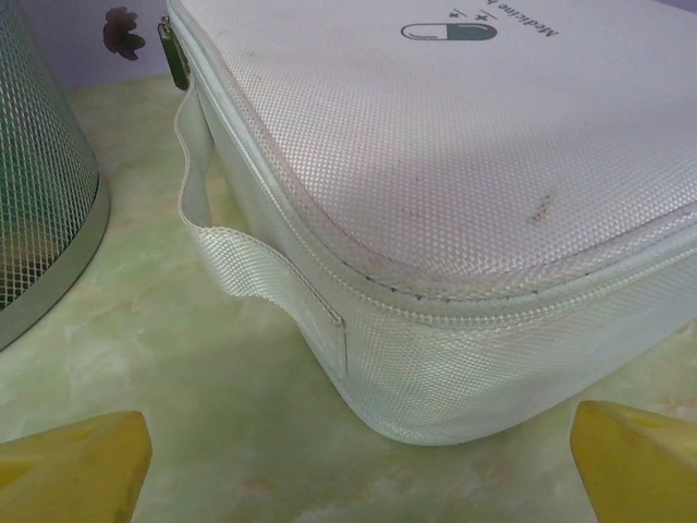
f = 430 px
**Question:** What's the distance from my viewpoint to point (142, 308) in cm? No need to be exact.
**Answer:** 20

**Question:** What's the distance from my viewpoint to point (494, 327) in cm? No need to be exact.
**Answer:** 9

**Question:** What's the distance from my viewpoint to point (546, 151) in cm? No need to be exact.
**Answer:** 11

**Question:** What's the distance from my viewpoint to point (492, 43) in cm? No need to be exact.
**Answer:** 16

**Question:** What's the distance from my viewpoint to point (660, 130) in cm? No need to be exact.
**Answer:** 11

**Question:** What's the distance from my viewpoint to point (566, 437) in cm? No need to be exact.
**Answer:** 15

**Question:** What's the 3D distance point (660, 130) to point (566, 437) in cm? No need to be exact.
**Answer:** 11

